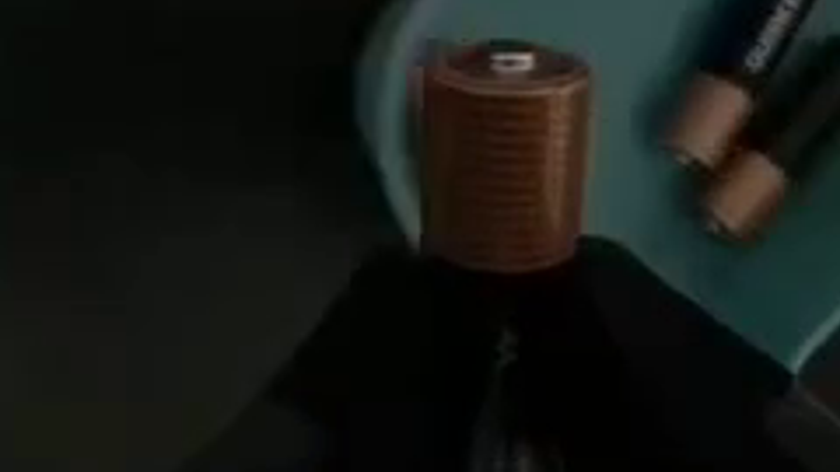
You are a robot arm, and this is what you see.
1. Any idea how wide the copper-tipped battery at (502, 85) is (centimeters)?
1.4 cm.
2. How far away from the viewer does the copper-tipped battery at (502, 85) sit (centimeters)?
9.3 cm.
